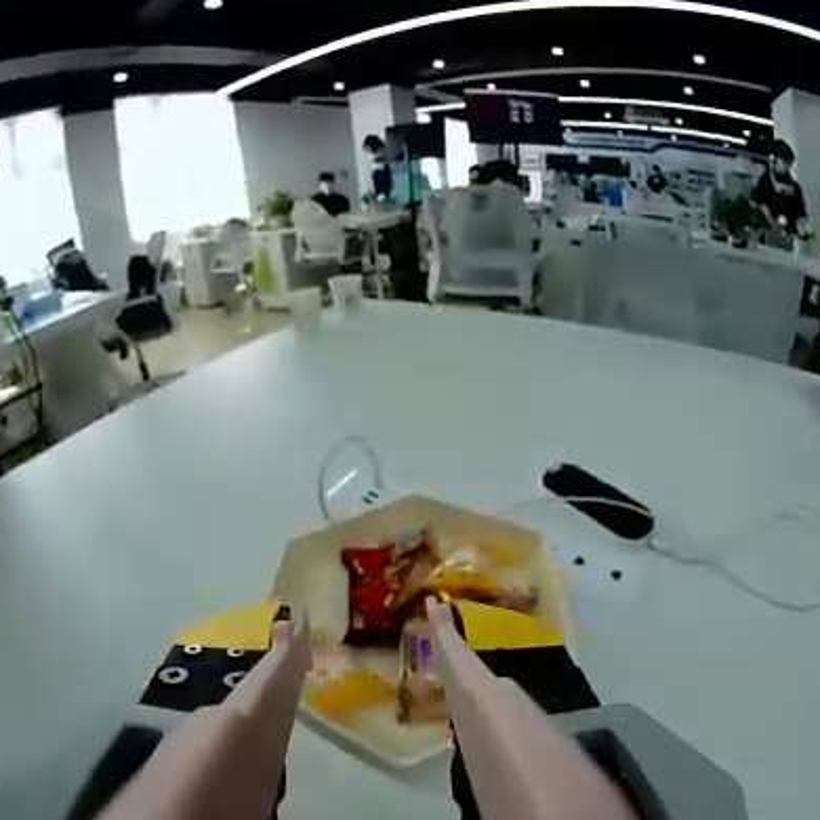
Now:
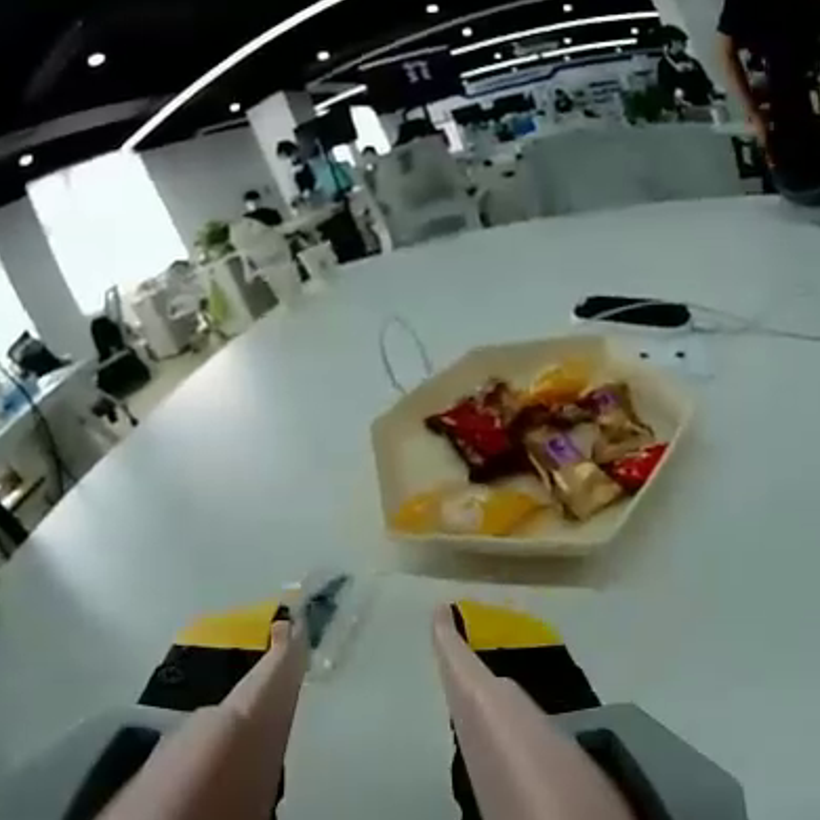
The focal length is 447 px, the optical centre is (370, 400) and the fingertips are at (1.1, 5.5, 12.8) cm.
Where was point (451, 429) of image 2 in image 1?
[355, 576]
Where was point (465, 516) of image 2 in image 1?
[317, 681]
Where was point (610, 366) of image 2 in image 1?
[533, 570]
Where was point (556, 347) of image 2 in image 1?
[489, 527]
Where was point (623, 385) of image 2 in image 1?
[533, 599]
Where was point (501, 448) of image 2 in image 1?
[379, 626]
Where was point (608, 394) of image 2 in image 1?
[514, 602]
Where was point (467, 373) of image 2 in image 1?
[400, 517]
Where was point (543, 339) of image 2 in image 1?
[483, 513]
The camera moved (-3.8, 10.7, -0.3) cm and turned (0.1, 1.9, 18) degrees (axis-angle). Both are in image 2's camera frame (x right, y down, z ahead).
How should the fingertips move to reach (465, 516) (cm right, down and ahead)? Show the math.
Same point in image 1: (317, 681)
Lens distortion: too large to triangulate
Estimated depth ≈ 22.4 cm
Right of the camera ≈ 5.0 cm
Down from the camera ≈ 6.1 cm
From the fingertips = (right, down, depth) − fingertips = (5.0, 6.1, 22.4) − (1.1, 5.5, 12.8) = (3.9, 0.6, 9.6) cm
Between the fingers? no
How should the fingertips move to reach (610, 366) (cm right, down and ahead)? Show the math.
Same point in image 1: (533, 570)
Lens distortion: too large to triangulate
Estimated depth ≈ 29.7 cm
Right of the camera ≈ 17.9 cm
Down from the camera ≈ -2.5 cm
From the fingertips = (right, down, depth) − fingertips = (17.9, -2.5, 29.7) − (1.1, 5.5, 12.8) = (16.8, -8.0, 16.9) cm
Between the fingers? no
